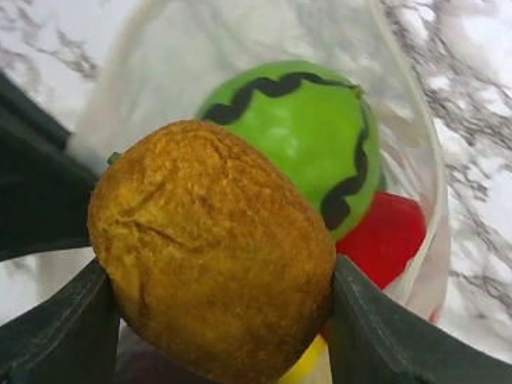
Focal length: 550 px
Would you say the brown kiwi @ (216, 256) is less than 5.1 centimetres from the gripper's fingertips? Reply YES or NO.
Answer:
YES
